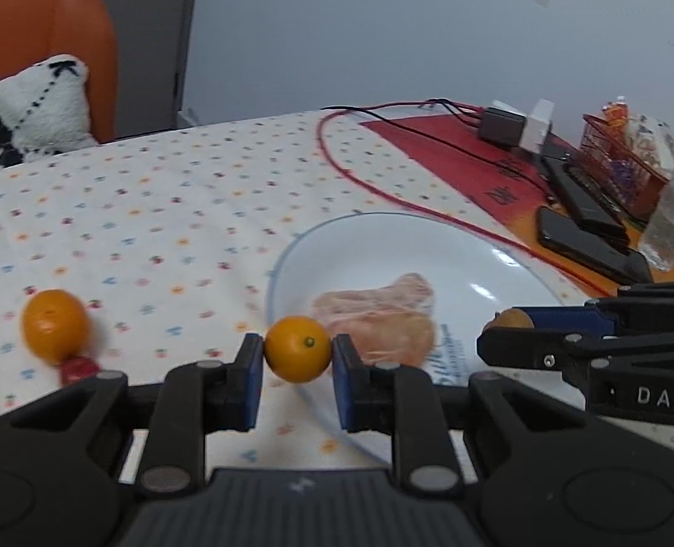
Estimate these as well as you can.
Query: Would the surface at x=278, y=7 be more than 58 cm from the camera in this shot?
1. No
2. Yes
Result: 2
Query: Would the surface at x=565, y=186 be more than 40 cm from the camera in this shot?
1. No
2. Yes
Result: 2
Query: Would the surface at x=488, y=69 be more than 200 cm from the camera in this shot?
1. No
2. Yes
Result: 1
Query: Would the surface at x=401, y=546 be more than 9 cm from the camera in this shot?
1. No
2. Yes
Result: 1
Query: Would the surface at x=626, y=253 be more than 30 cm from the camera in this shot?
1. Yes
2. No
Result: 1
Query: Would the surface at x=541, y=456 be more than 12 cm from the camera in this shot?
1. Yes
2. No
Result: 2
